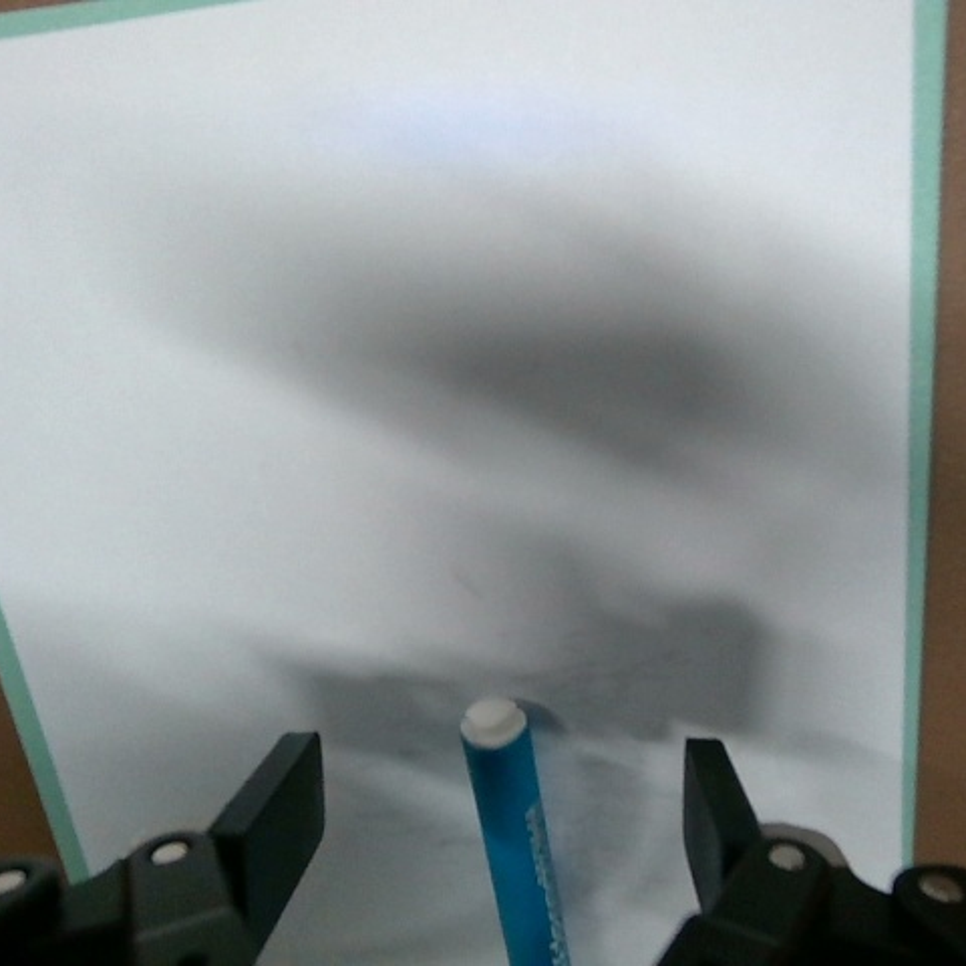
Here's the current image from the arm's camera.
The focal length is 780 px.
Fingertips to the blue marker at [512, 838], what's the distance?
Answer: ~0.025m.
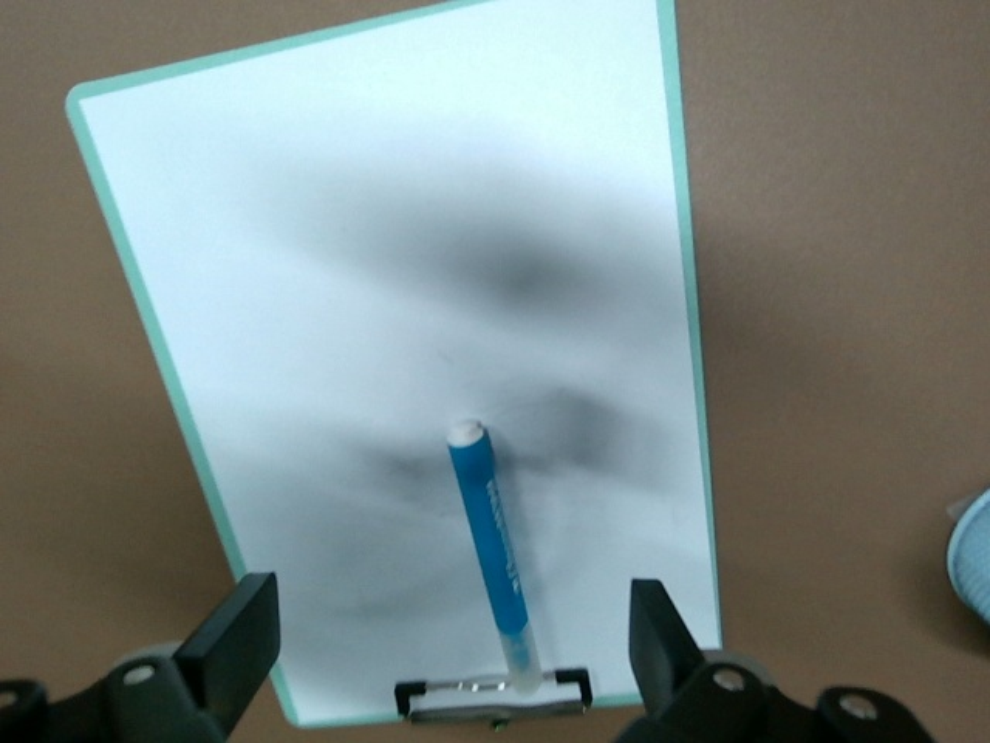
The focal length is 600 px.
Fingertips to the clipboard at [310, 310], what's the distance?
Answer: ~0.131m.
